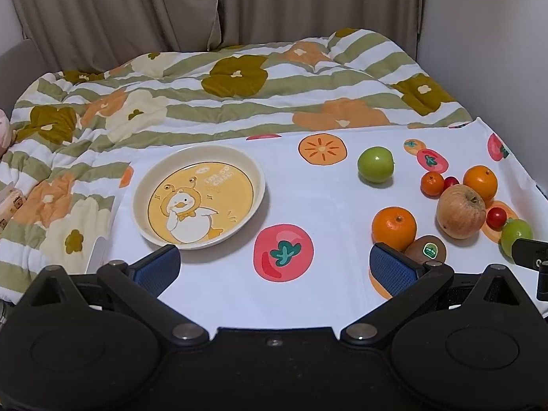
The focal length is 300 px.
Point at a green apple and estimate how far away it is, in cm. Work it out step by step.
Location: (377, 160)
Endpoints: (375, 146), (375, 182)
Span in the image = 182 - 146 = 36 px
True span ≈ 5.3 cm
Distance from the camera = focal length × true span / span in the image = 300 × 5.3 / 36 = 44.2 cm
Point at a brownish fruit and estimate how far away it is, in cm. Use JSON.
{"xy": [460, 215], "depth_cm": 31.1}
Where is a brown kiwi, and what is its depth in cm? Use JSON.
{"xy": [425, 248], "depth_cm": 30.1}
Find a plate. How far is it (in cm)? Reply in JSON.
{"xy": [199, 195], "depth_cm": 42.8}
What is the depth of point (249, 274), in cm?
34.1
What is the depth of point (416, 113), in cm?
84.5
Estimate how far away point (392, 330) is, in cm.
6.1
